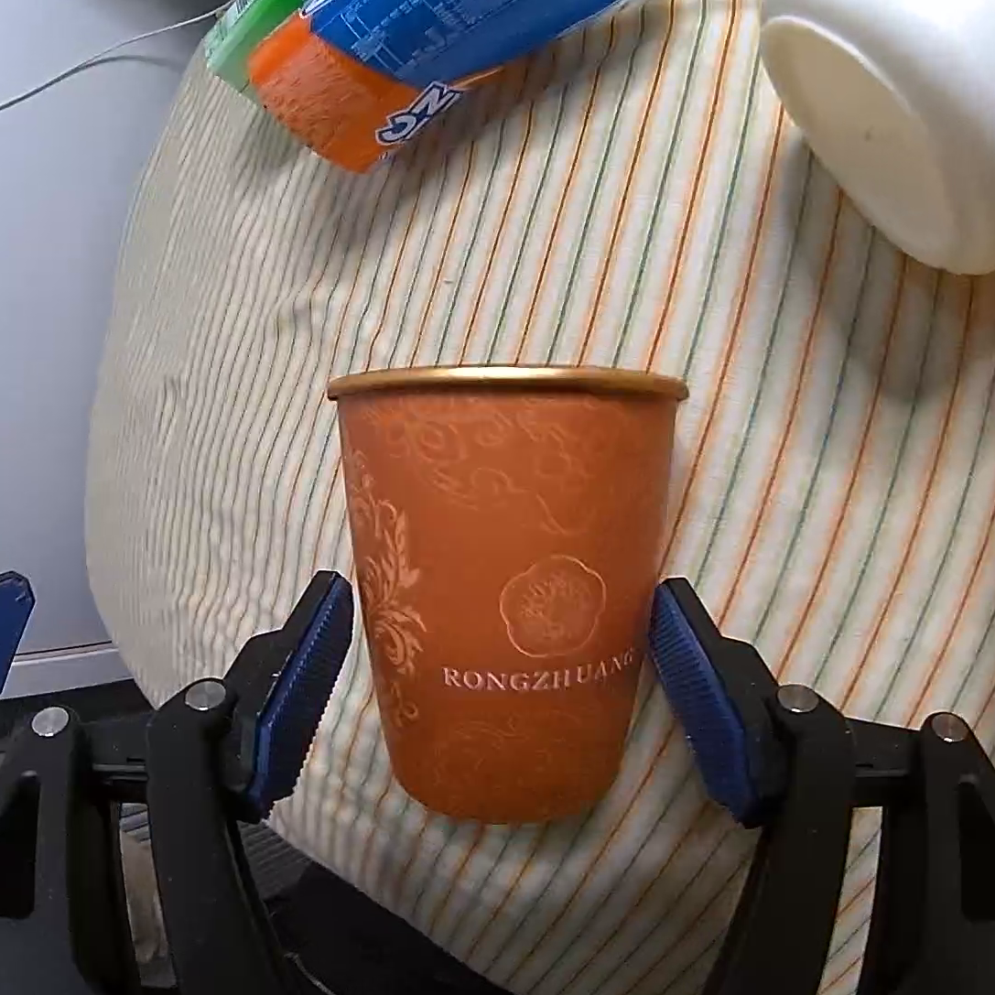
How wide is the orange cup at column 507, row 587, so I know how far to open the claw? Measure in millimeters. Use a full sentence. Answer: The orange cup at column 507, row 587 measures 55 millimetres across.
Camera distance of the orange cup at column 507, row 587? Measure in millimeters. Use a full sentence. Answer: The camera depth at the orange cup at column 507, row 587 is 87 millimetres.
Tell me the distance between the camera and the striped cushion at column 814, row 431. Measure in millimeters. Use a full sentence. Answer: The striped cushion at column 814, row 431 sits 107 millimetres from the camera.
